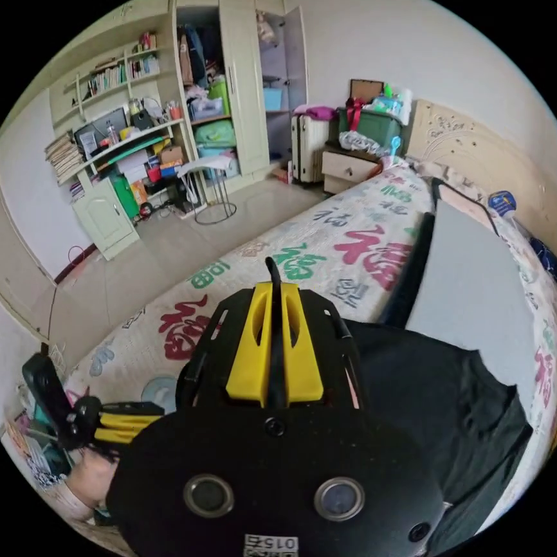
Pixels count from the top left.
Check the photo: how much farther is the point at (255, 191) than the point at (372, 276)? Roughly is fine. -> 288 centimeters
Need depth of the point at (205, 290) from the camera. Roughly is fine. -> 65 centimeters
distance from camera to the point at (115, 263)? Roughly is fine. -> 237 centimeters
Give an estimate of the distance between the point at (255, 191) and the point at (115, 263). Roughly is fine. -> 296 centimeters
